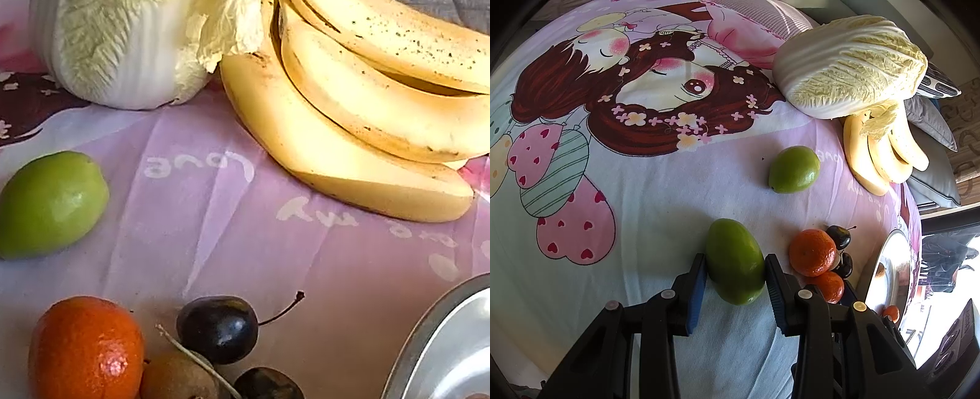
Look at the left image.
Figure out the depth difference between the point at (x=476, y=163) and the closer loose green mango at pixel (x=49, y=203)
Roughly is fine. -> 7 inches
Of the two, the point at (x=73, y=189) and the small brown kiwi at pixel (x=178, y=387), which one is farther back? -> the point at (x=73, y=189)
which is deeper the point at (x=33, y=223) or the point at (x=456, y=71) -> the point at (x=456, y=71)
